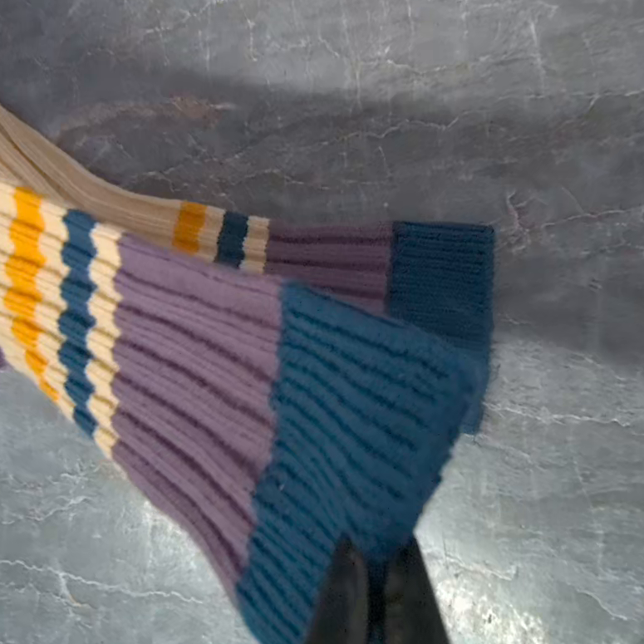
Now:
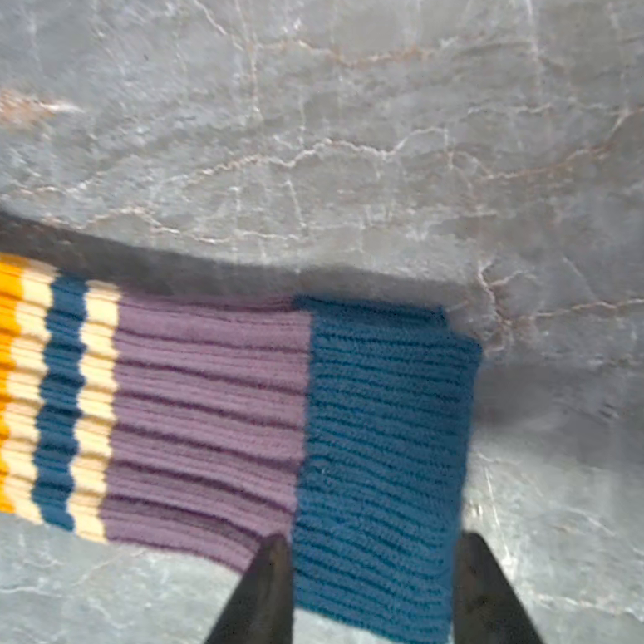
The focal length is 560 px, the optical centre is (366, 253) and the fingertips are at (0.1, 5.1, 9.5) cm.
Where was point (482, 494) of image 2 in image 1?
[513, 347]
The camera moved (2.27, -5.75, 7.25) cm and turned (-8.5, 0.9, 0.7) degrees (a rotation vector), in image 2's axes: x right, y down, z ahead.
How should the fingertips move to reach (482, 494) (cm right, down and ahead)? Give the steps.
In image 1: (513, 347)
Lens distortion: small
Corrected for the turn = (513, 347) rotated by (8.5, -0.9, -0.7) degrees = (502, 261)
Disparity in y = 261 - 494 = -233 px
Pixels from centre = 261 - 253 = 8 px
Depth = (focal length * move down - pixels from centre * move ahead) / disparity = (560 * (-5.75) - 8 * 7.25) / (-233) = (-3220 - 58) / (-233) = -3278 / (-233) = 14.1 cm
Right of the camera ~ 2.9 cm
Down from the camera ~ 5.7 cm
Offset = (right, down, depth) - fingertips = (2.9, 5.7, 14.1) - (0.1, 5.1, 9.5) = (2.8, 0.6, 4.6) cm
Between the fingers? no
